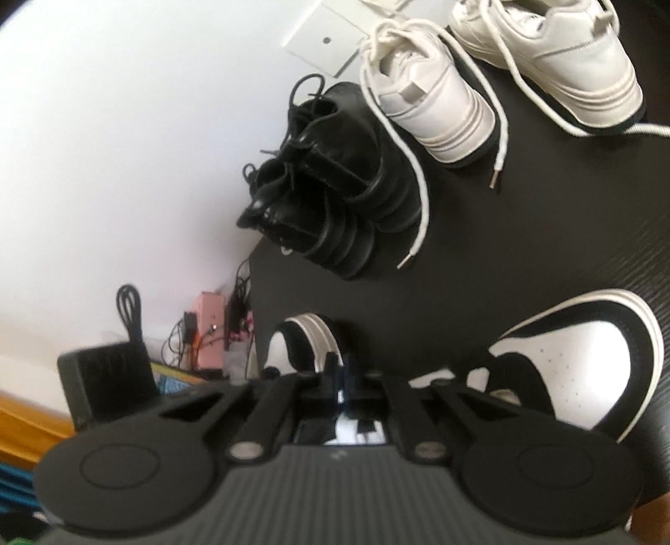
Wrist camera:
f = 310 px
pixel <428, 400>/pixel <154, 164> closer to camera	Pixel <428, 400>
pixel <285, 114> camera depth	42.3 cm
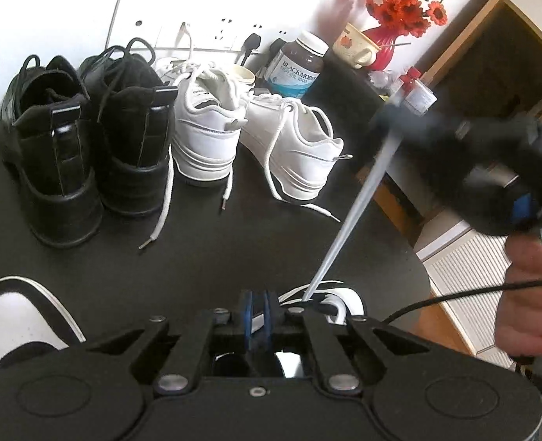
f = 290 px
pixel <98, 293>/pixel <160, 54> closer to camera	Pixel <98, 293>
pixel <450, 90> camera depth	211.8 cm
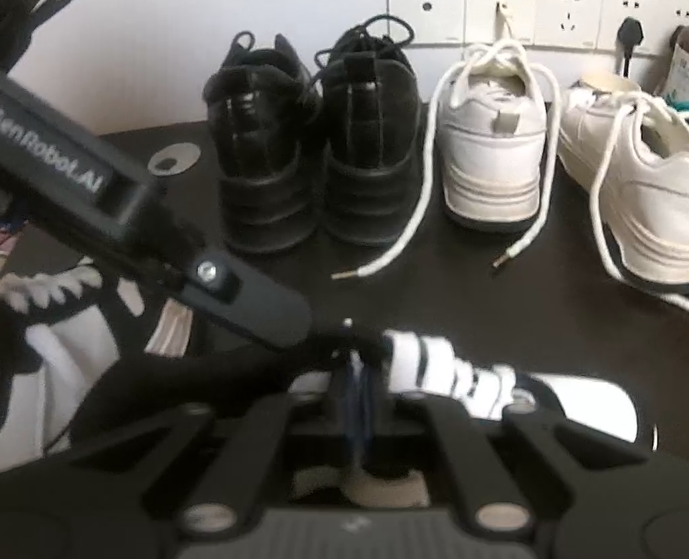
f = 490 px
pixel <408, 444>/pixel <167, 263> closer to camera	Pixel <408, 444>
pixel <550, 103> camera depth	41.0 cm
